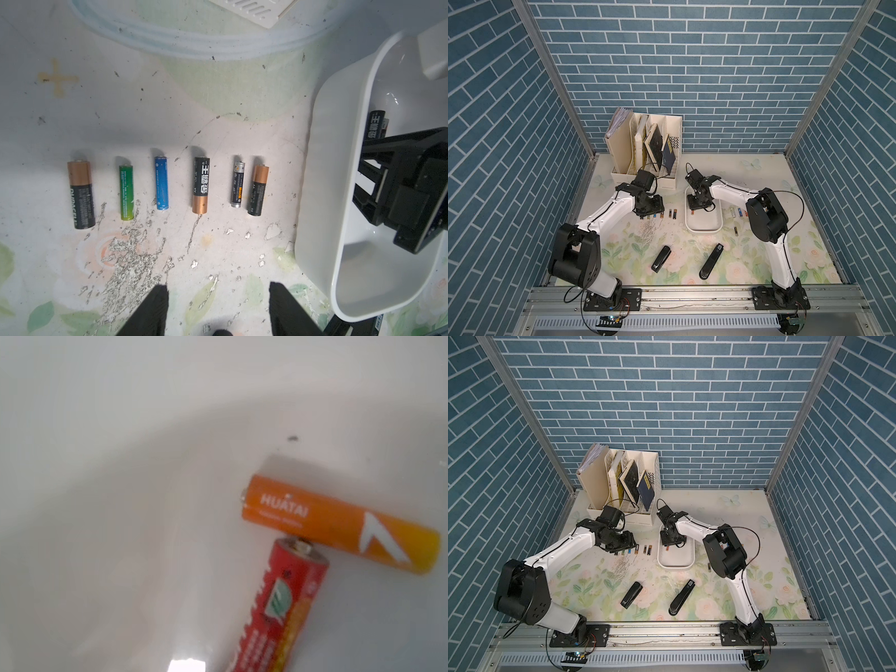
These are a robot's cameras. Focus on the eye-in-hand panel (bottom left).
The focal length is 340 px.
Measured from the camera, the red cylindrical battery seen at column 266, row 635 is 8.2 cm away.
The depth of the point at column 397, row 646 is 8.2 cm.
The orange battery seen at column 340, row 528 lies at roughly 8.0 cm from the camera.
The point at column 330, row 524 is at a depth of 8.0 cm.
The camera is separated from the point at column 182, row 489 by 9.3 cm.
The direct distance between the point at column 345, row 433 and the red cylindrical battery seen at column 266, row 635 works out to 4.9 cm.
